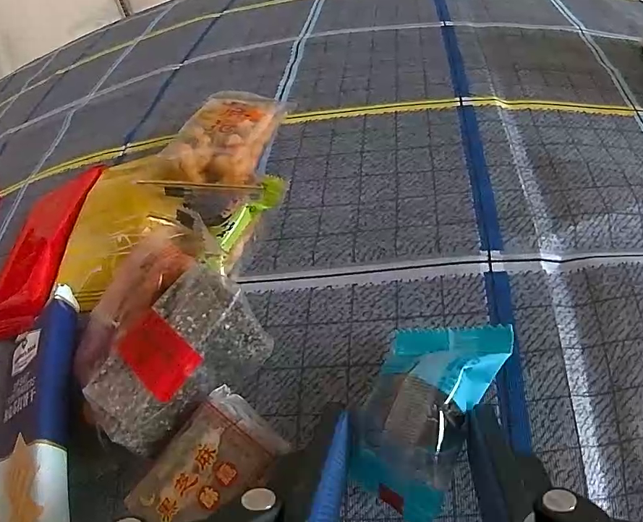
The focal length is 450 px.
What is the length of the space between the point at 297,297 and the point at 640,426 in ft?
0.427

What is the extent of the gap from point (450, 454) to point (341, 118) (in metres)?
0.185

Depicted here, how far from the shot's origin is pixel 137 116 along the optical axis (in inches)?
11.61

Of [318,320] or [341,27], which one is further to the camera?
[341,27]

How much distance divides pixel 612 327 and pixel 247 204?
0.480 ft

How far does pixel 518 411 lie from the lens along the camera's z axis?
0.397ft

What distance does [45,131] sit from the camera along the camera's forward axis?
0.342 meters

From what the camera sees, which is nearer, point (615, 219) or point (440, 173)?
point (615, 219)

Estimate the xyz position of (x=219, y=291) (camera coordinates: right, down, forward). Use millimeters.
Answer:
(-31, 9, 133)

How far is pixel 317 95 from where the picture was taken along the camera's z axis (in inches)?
9.93

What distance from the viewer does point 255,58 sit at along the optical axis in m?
0.303

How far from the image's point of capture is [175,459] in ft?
0.384

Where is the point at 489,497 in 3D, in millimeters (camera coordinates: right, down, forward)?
(32, 47, 75)

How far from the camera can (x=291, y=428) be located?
0.454 ft

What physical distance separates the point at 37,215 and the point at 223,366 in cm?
18.5

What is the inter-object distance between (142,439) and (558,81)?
0.889 ft

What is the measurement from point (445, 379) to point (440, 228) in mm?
81

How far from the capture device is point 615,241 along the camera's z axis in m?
0.148

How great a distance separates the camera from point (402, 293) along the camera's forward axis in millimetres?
159

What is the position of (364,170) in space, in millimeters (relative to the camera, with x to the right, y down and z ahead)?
(19, -42, 203)

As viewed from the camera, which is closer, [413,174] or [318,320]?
[318,320]

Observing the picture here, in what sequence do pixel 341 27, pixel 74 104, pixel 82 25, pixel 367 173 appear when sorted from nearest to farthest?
pixel 367 173 < pixel 341 27 < pixel 74 104 < pixel 82 25

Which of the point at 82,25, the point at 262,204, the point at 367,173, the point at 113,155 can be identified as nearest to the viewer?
the point at 262,204
